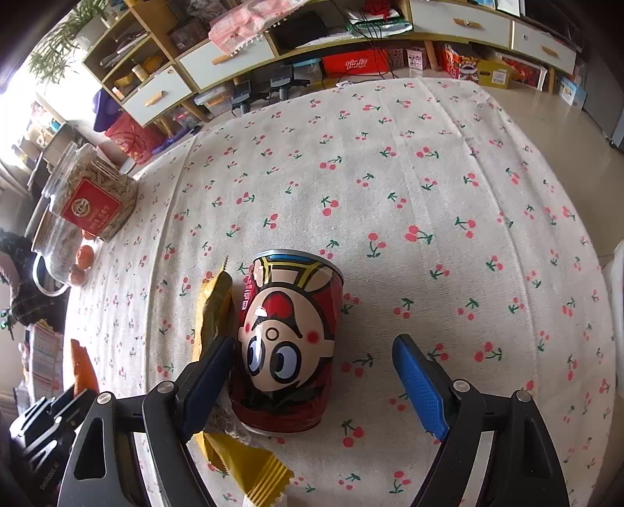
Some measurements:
Hit the wrapper sideways toward the farthest side edge of the frame. Which way is that, right or left?
=> right
Which way should the wrapper slide to reach the farther side edge of the photo, right or left?
=> right
